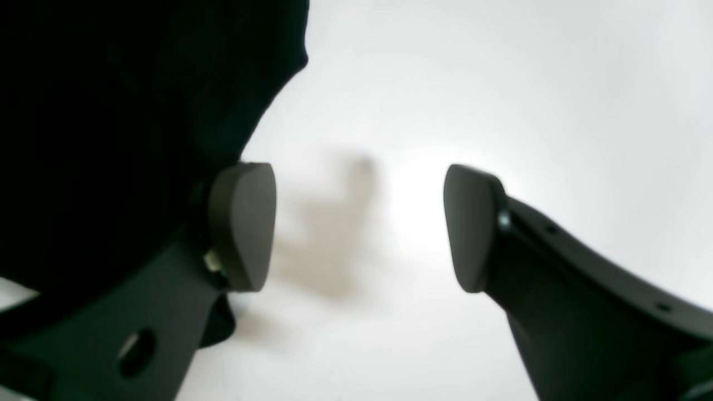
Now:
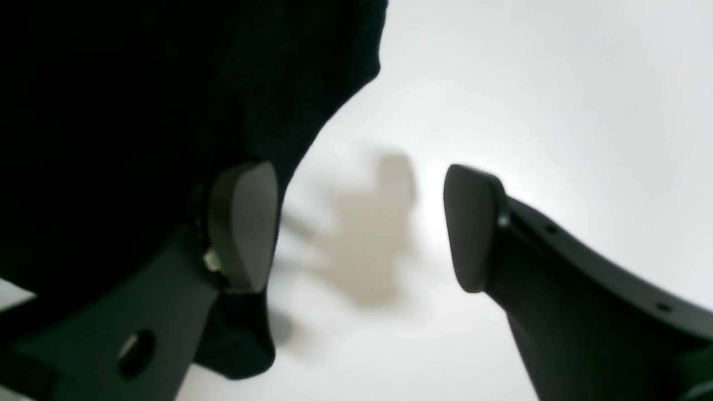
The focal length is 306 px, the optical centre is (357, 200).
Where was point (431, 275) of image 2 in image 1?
[387, 263]
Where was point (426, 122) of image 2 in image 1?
[371, 120]
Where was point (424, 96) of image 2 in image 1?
[368, 96]
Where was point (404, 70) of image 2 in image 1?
[348, 73]
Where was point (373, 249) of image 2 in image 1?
[331, 241]
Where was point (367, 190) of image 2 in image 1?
[321, 186]
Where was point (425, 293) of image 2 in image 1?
[383, 280]
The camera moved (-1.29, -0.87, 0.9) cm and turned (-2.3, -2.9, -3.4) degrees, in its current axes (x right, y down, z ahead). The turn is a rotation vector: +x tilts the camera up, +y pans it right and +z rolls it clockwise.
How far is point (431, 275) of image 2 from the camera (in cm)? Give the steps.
In image 1: (387, 263)
Lens distortion: small
Corrected for the turn = (387, 263) rotated by (2.3, 2.9, 3.4) degrees = (399, 253)
Parallax in x = 399 - 431 = -32 px
Pixels from centre = 399 - 357 = 42 px
Depth = (focal length × move right - pixels from centre × move ahead) / parallax = (306 × (-1.29) - 42 × 0.9) / (-32) = (-394.74 - 37.8) / (-32) = -432.54 / (-32) = 13.5 cm
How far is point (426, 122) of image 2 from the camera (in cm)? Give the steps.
In image 1: (371, 120)
Lens distortion: small
Corrected for the turn = (371, 120) rotated by (2.3, 2.9, 3.4) degrees = (392, 108)
Parallax in x = 392 - 426 = -34 px
Pixels from centre = 392 - 357 = 35 px
Depth = (focal length × move right - pixels from centre × move ahead) / parallax = (306 × (-1.29) - 35 × 0.9) / (-34) = (-394.74 - 31.5) / (-34) = -426.24 / (-34) = 12.5 cm
